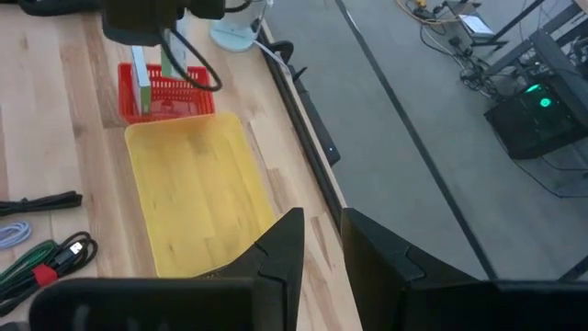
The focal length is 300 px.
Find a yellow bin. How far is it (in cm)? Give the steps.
Pixel: (205, 203)
Edge pixels: (142, 205), (260, 177)
Apparent span = sqrt((260 - 142)**2 + (205 - 177)**2) = 121 px
True span ~ 20.9 cm
Depth = focal length * true span / apparent span = 300 * 20.9 / 121 = 51.8 cm
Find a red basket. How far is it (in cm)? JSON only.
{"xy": [178, 100], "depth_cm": 59.1}
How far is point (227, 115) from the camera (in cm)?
53.7
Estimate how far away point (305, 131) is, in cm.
65.1
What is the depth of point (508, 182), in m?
2.233
